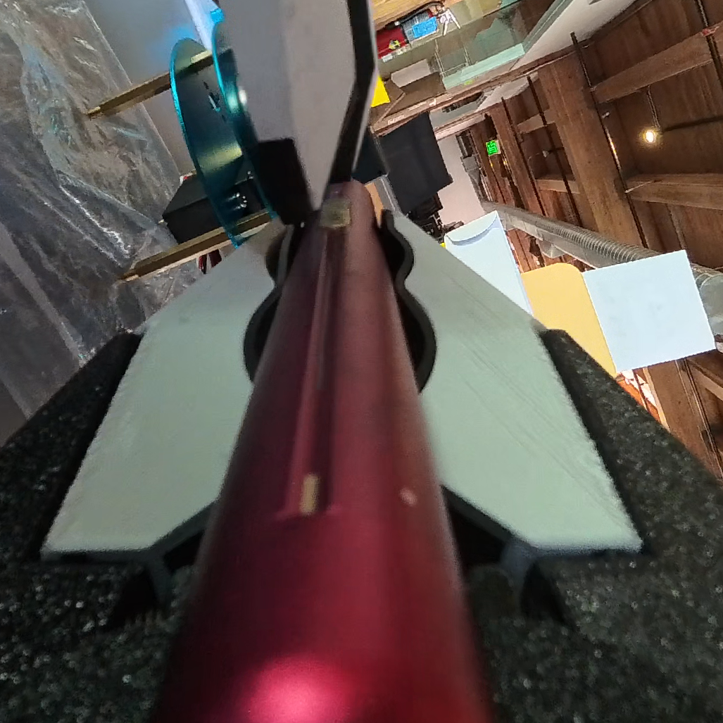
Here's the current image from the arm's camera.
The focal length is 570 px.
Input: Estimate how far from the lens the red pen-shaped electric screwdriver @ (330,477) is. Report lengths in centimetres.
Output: 5.5 cm
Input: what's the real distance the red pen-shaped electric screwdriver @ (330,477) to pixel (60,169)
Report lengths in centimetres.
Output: 17.5 cm
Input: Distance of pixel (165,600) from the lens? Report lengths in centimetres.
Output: 6.7 cm
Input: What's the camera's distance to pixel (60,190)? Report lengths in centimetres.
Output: 17.7 cm
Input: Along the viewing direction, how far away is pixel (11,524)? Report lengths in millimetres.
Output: 68 mm
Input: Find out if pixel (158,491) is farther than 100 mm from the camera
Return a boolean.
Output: false
